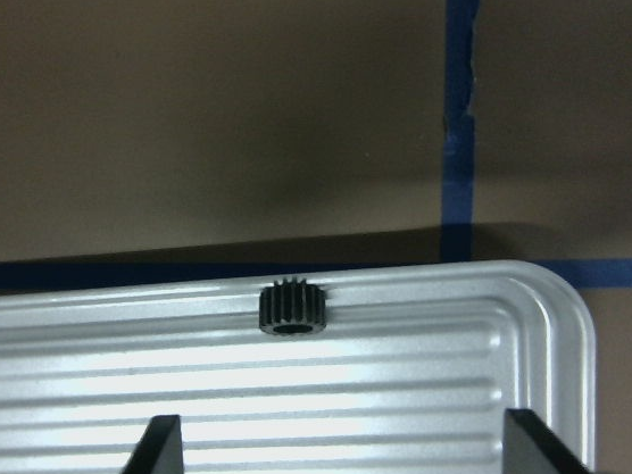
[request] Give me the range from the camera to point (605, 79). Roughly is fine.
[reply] Point (605, 79) sits about 17 centimetres away.
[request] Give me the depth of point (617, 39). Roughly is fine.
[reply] I'd say 17 centimetres.
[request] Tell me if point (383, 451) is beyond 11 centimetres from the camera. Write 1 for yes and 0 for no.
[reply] 1
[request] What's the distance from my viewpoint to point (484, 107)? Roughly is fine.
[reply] About 17 centimetres from the camera.
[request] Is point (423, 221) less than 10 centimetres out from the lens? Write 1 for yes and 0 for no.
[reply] 0
